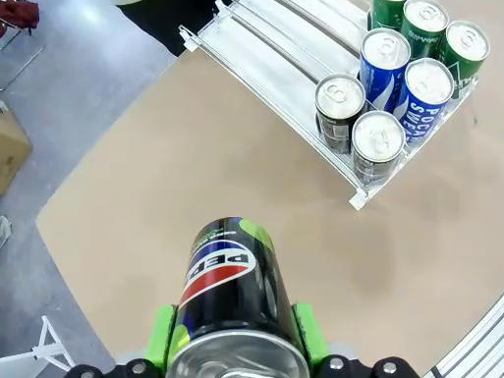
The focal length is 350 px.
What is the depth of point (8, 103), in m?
2.00
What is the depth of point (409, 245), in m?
0.41
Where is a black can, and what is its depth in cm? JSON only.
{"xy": [237, 373], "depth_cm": 10.7}
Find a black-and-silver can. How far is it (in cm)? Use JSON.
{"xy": [339, 95], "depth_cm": 33.6}
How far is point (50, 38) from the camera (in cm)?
197.8
